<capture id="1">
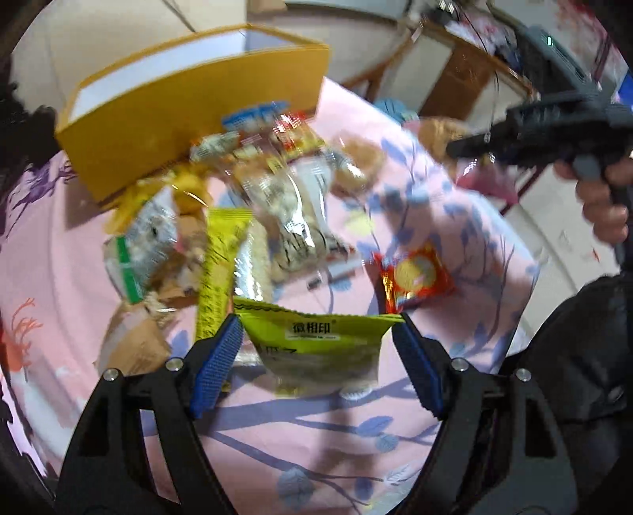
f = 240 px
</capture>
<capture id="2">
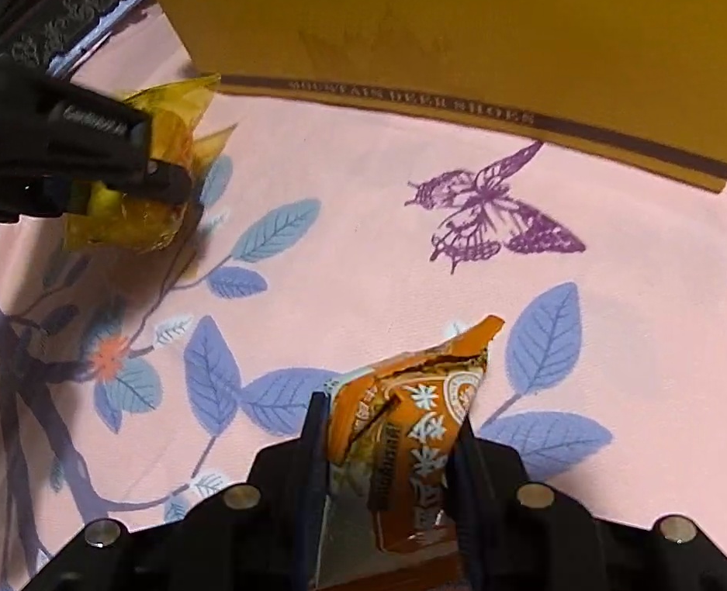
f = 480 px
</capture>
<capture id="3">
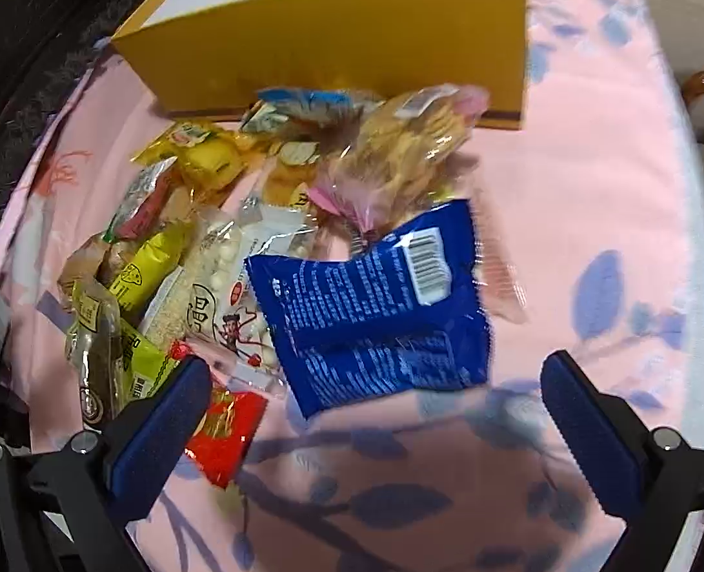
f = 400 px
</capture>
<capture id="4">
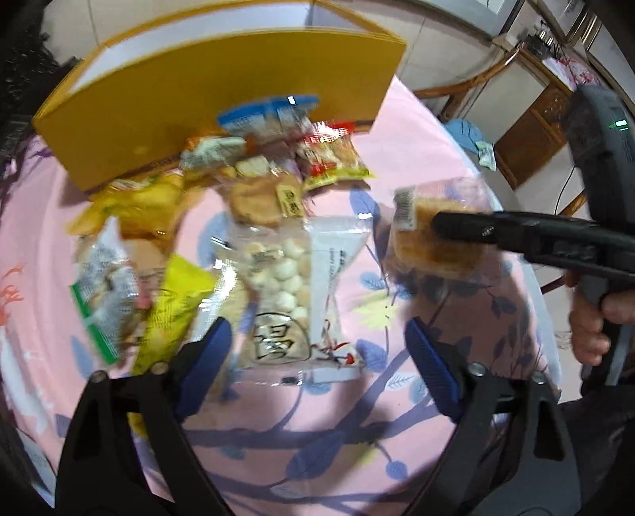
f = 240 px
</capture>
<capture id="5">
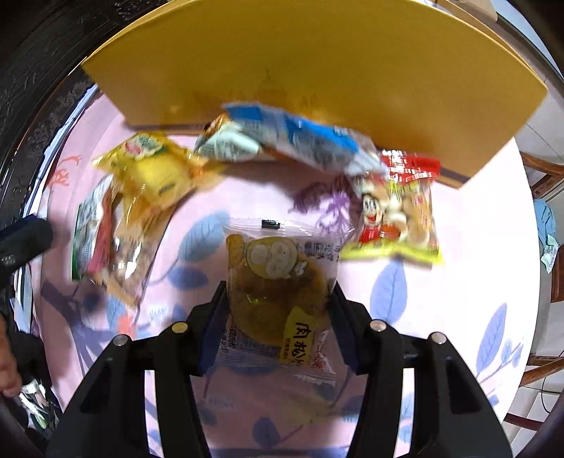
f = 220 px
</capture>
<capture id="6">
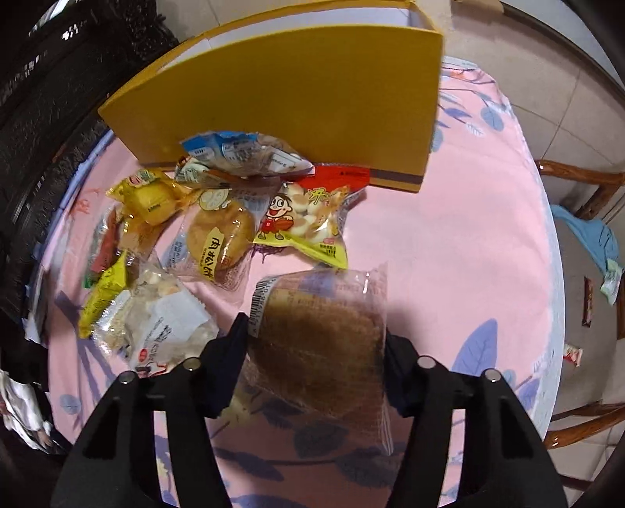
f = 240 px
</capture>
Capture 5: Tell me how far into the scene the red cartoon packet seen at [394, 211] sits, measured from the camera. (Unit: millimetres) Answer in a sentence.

Looking through the camera, the red cartoon packet seen at [394, 211] is about 112 mm away.

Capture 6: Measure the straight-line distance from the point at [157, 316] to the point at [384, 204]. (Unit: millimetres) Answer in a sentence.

As the crow flies, the point at [157, 316] to the point at [384, 204] is 165 mm.

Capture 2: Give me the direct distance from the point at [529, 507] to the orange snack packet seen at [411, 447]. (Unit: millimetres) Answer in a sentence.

The point at [529, 507] and the orange snack packet seen at [411, 447] are 35 mm apart.

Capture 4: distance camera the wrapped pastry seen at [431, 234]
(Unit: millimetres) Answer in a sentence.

From the lens, the wrapped pastry seen at [431, 234] is about 149 mm away.

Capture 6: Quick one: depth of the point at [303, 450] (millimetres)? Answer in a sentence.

The point at [303, 450] lies at roughly 109 mm from the camera.

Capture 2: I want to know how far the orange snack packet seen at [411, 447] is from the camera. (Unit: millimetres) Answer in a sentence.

The camera sees the orange snack packet seen at [411, 447] at a depth of 103 mm.

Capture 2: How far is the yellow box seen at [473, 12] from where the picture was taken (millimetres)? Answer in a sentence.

From the look of it, the yellow box seen at [473, 12] is 157 mm from the camera.

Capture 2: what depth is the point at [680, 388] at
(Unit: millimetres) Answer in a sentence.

The point at [680, 388] is at a depth of 132 mm.

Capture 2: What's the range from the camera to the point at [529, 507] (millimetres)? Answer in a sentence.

Measured from the camera, the point at [529, 507] is 72 mm away.

